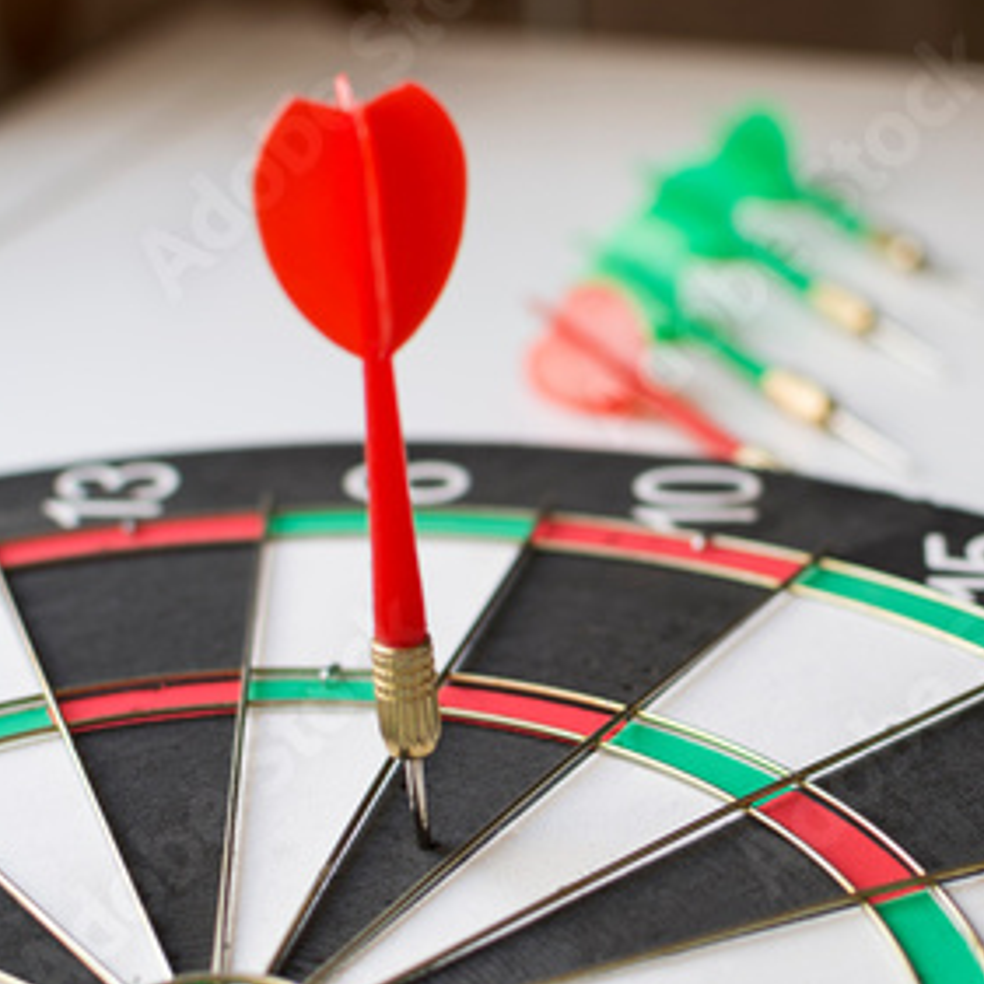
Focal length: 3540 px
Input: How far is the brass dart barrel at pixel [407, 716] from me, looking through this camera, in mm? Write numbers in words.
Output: four hundred forty millimetres
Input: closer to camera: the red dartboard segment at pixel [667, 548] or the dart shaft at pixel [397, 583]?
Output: the dart shaft
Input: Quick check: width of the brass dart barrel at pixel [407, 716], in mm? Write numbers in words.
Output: seven millimetres
